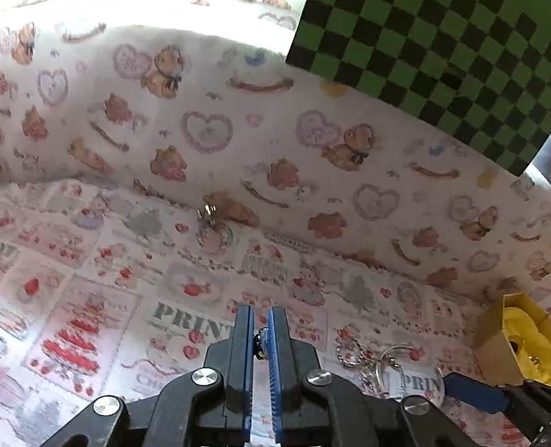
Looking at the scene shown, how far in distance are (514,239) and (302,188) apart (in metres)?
0.20

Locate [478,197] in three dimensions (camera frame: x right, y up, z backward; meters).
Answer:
(0.158, 0.021, -0.210)

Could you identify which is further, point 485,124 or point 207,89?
point 207,89

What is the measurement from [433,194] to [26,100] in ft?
1.10

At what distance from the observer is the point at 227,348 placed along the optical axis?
0.10 m

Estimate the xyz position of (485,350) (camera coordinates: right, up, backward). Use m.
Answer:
(0.191, -0.111, -0.222)

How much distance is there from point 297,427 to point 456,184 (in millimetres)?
206

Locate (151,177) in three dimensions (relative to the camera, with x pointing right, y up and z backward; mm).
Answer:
(-98, 37, -235)

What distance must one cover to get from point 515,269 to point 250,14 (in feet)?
1.16

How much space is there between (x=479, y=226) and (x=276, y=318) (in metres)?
0.21

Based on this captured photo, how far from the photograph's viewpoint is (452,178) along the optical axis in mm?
204

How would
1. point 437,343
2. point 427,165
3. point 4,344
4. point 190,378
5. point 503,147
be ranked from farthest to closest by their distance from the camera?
1. point 437,343
2. point 427,165
3. point 503,147
4. point 4,344
5. point 190,378

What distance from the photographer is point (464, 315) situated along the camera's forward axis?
10.48 inches

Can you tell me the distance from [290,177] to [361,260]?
0.341 feet

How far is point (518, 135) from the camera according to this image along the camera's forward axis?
151 millimetres

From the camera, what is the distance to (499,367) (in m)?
0.20

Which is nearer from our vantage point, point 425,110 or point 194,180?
point 425,110

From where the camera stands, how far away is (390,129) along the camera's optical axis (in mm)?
189

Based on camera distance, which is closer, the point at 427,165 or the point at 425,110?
the point at 425,110

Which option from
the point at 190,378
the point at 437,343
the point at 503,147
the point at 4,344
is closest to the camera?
the point at 190,378

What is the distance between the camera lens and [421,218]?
233 millimetres

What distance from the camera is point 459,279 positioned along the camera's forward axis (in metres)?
0.27

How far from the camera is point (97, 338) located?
152mm
